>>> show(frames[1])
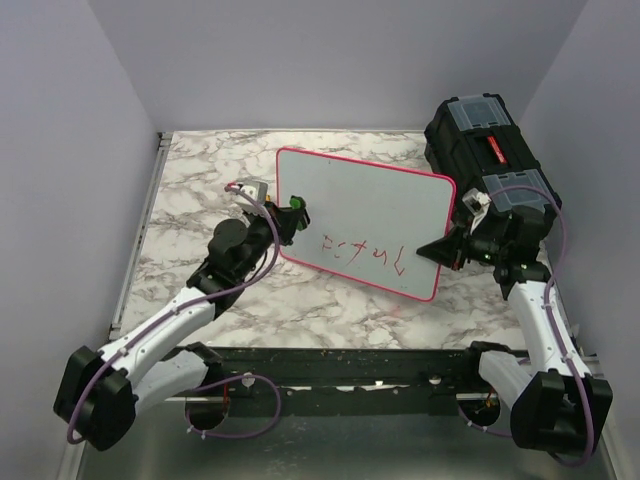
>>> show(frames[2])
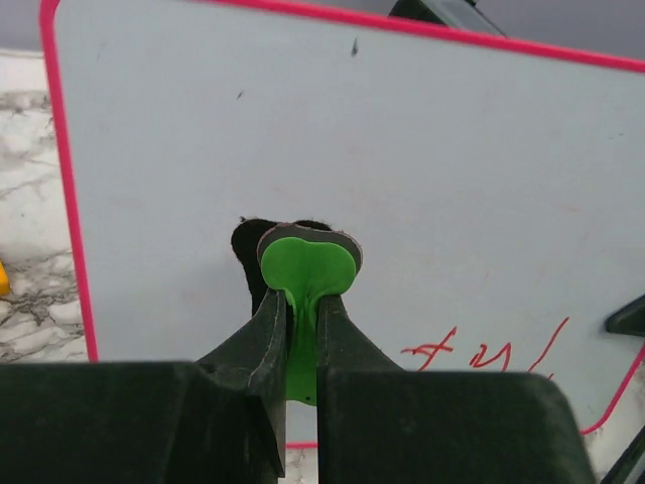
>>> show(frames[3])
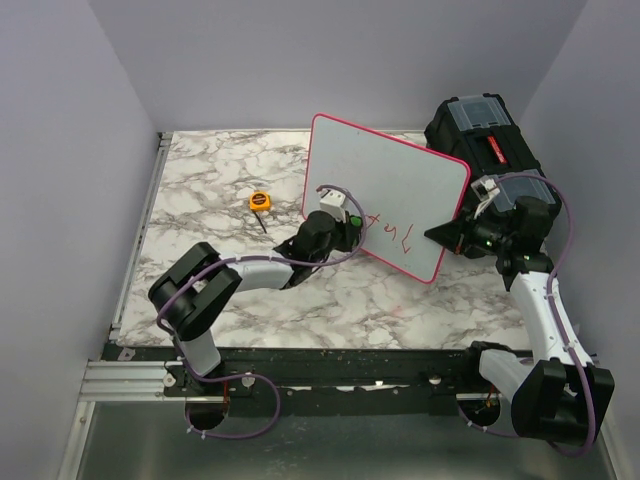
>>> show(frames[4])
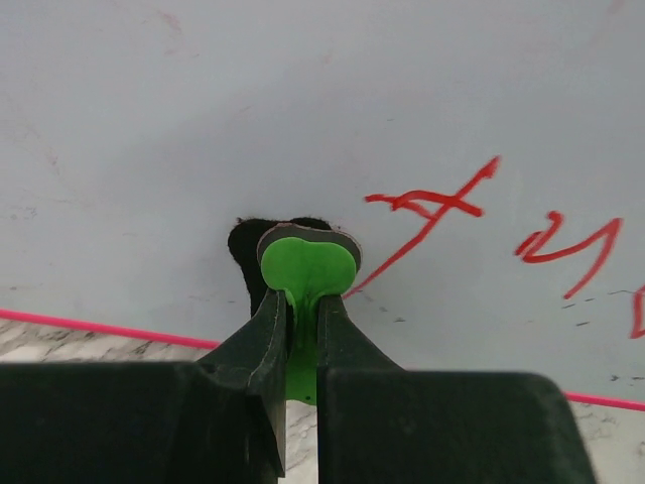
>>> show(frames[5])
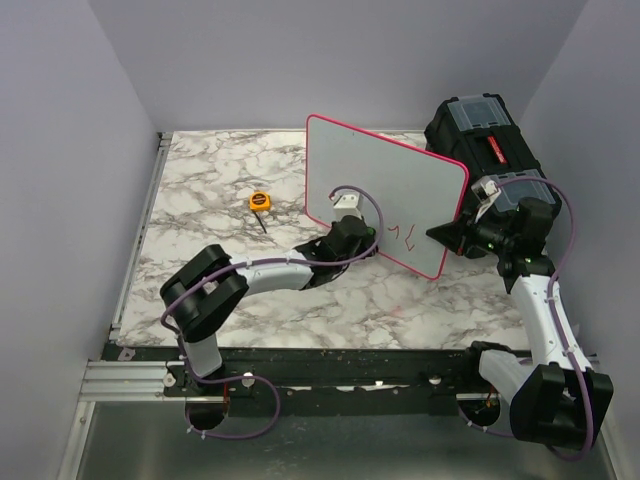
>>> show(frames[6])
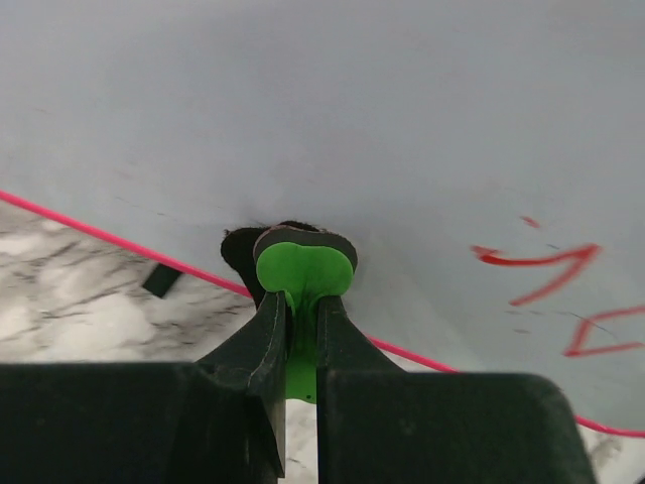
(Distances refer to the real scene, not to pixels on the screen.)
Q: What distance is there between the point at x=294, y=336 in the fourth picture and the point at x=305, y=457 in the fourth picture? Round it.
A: Around 13 cm, point to point.
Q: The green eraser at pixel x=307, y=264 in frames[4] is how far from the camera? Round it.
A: About 12 cm from the camera.
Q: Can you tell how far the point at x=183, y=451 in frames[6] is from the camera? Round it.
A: It's about 4 cm away.
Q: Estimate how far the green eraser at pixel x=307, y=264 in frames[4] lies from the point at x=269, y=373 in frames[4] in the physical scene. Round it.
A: 4 cm
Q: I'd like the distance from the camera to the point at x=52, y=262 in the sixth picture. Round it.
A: 19 cm.
